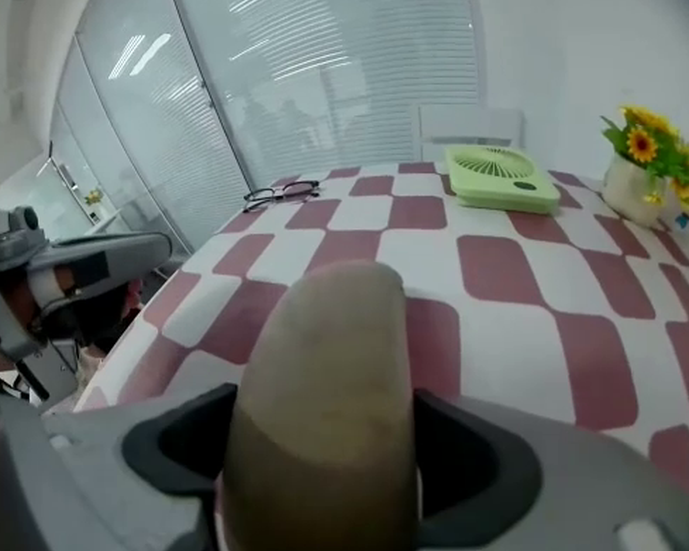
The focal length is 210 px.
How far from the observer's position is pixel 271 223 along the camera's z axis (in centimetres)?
29.1

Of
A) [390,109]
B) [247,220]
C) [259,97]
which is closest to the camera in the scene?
[247,220]

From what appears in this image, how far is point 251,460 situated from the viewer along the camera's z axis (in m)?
0.06

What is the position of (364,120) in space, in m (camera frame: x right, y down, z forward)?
(0.081, -0.559, 0.680)

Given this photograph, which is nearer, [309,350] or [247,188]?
[309,350]

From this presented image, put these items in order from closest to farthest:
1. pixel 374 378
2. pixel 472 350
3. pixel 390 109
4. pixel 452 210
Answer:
pixel 374 378 → pixel 472 350 → pixel 452 210 → pixel 390 109

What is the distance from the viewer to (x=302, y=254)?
219 mm

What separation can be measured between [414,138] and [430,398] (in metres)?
0.80

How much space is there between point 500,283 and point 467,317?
46 millimetres

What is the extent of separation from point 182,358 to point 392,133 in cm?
85.1

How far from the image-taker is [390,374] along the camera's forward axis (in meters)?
0.08

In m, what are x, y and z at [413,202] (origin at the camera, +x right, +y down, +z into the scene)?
(0.087, -0.092, 0.258)

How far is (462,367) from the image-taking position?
0.11 m

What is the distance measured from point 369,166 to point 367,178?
0.06m

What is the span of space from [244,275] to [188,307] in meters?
0.07

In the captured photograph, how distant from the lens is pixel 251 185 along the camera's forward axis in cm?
102.2

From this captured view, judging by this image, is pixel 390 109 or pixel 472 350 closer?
pixel 472 350

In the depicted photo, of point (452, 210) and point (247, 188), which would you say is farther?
point (247, 188)

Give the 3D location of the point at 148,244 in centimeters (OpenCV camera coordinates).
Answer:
(-14.2, -2.5, 11.8)

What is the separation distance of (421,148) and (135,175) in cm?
216.0

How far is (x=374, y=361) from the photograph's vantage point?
8.4 centimetres

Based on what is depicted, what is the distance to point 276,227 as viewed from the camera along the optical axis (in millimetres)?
278

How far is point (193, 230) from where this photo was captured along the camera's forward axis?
4.922 ft
